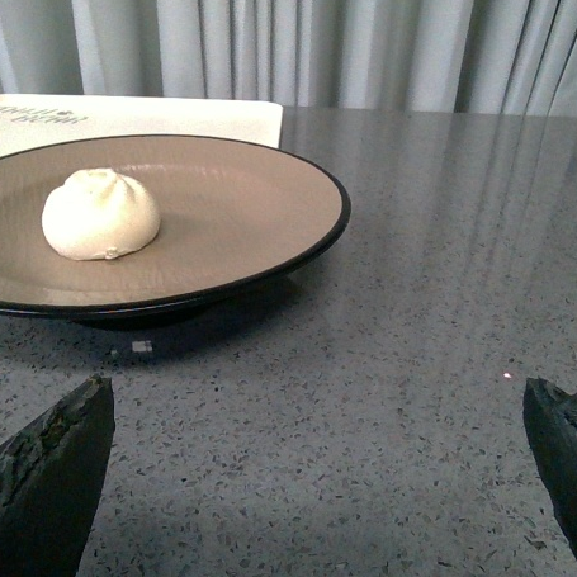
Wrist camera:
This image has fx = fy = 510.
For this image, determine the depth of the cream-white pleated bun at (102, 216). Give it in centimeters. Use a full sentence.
From the lens, the cream-white pleated bun at (102, 216) is about 24.0 centimeters away.
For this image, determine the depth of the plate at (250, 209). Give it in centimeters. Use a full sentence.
From the lens, the plate at (250, 209) is about 30.2 centimeters away.
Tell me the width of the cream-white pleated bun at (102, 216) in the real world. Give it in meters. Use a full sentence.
The cream-white pleated bun at (102, 216) measures 0.057 meters across.
